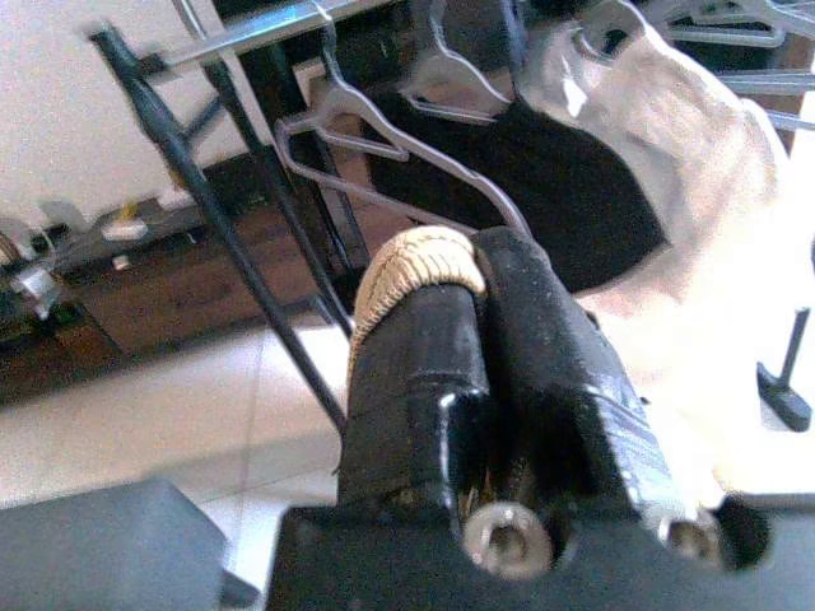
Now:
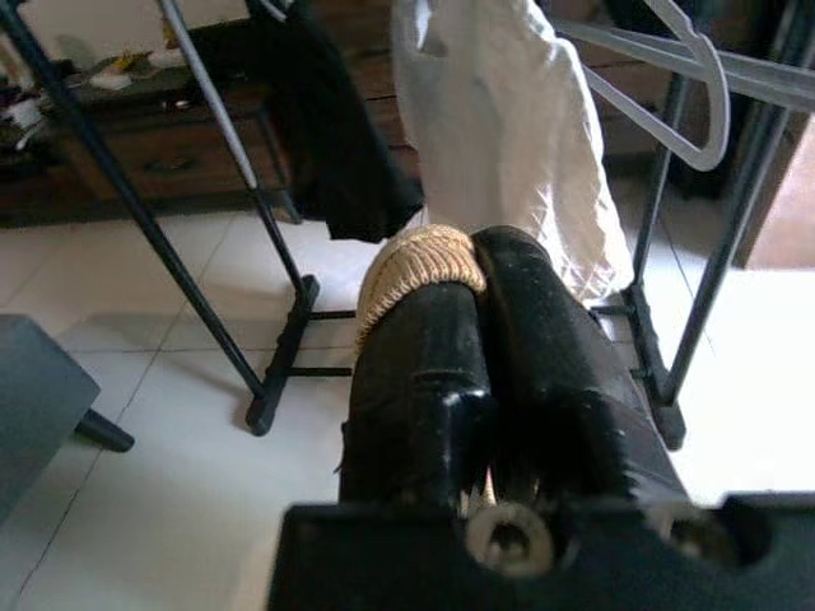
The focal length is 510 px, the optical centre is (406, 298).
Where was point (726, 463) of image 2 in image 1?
out of view
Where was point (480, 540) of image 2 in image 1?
on the gripper
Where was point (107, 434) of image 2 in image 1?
[243, 591]
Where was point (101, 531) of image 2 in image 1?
out of view
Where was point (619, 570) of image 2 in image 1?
on the gripper
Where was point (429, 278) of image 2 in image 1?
moved
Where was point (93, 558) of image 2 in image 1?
out of view
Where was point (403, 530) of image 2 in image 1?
on the gripper
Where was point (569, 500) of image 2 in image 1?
on the gripper
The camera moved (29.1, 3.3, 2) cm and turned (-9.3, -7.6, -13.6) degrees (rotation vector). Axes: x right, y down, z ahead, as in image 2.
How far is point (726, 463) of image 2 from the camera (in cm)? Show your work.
In image 1: out of view, so can't triangulate
Depth by eye ≈ 75.5 cm
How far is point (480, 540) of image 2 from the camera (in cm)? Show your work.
In image 1: it moves with the camera, so can't triangulate
Depth by eye ≈ 5.8 cm
